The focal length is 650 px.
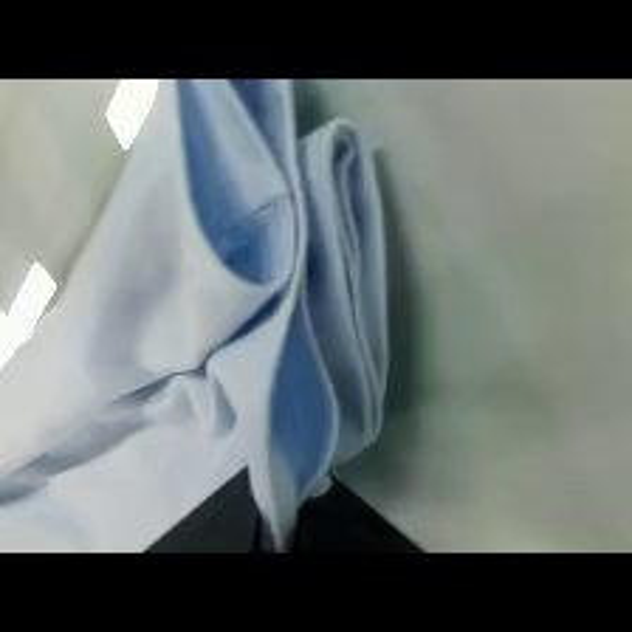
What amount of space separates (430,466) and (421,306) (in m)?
0.04

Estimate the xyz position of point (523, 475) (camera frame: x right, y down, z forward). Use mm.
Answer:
(53, 26, 137)

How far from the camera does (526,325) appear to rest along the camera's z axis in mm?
122

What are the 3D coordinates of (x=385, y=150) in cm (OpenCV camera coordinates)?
(2.2, -4.0, 12.9)

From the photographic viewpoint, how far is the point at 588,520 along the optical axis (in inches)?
5.13

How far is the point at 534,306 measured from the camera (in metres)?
0.12

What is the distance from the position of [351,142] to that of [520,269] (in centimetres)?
4.3

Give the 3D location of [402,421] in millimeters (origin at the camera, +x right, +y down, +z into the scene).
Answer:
(31, 17, 156)

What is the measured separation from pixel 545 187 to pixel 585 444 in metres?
0.05

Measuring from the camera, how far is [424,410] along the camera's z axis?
14.9cm

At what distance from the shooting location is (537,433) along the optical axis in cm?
13.0

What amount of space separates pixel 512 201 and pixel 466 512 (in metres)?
0.08

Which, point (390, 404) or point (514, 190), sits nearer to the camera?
point (514, 190)

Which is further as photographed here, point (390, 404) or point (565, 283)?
point (390, 404)

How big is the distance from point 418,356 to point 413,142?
0.153 ft

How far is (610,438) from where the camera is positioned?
0.12 metres

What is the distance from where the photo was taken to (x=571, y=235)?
4.26 inches

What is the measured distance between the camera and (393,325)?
14.6 cm

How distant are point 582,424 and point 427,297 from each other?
38 millimetres

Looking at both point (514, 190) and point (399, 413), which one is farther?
point (399, 413)

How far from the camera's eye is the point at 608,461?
12.2cm
